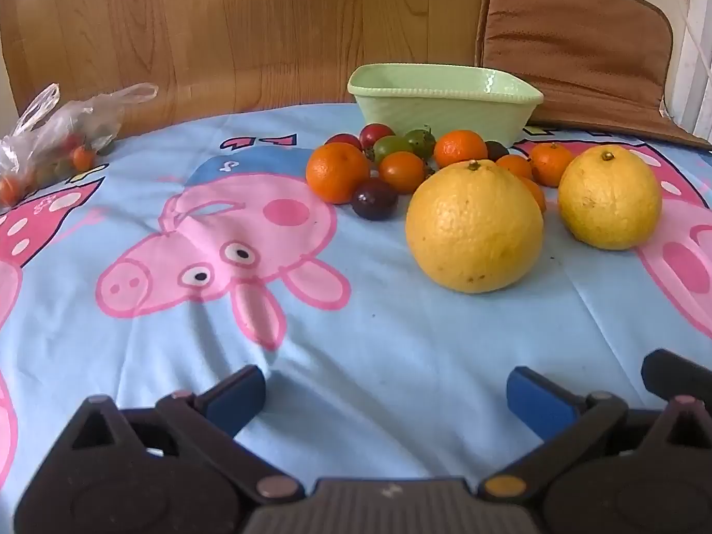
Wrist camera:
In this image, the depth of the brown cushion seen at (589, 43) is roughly 445 millimeters.
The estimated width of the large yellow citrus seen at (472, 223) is 61 millimeters.
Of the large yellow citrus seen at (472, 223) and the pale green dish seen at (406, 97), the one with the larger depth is the pale green dish.
